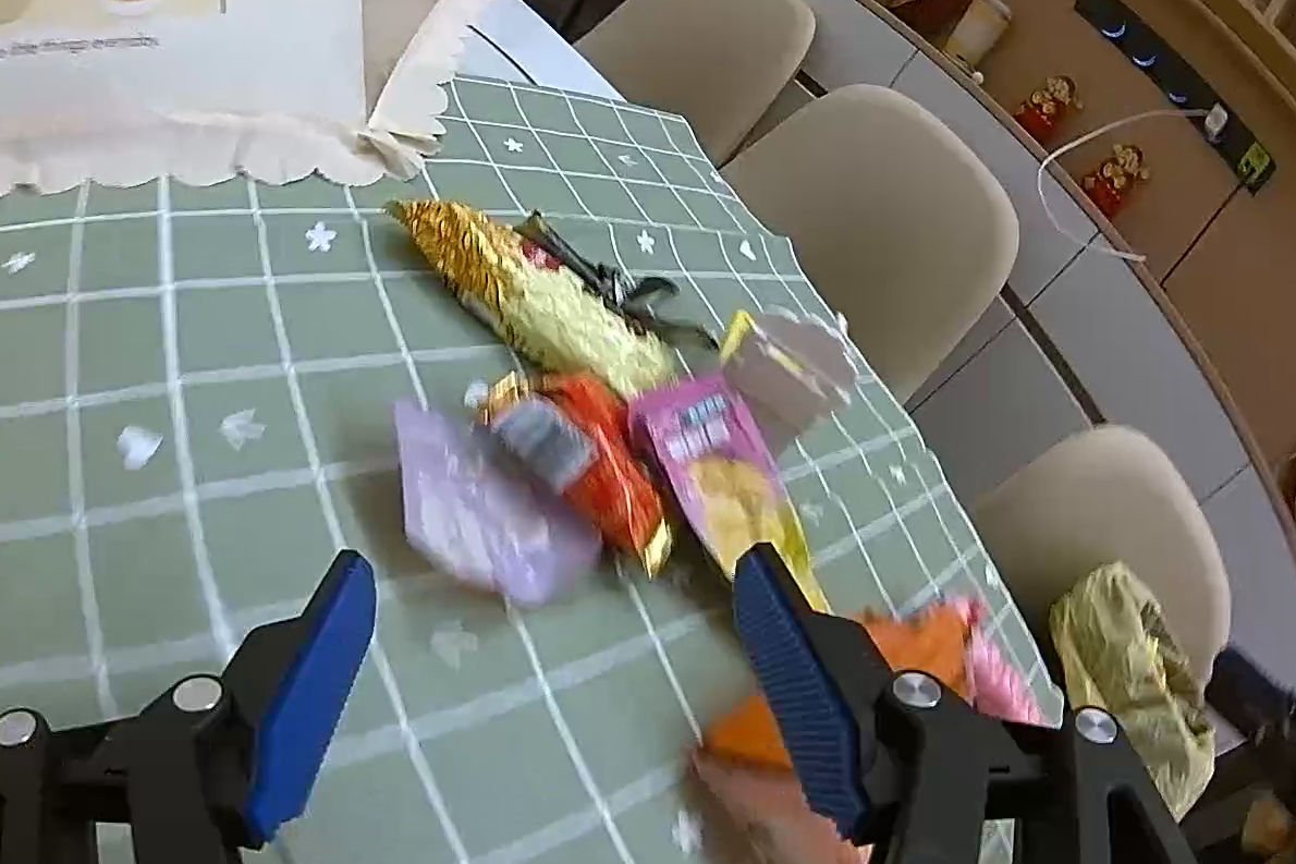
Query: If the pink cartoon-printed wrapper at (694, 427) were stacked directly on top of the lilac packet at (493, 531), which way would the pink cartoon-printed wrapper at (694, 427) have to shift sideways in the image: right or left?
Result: left
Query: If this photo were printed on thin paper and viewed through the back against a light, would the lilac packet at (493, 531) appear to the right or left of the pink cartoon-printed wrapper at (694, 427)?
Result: right
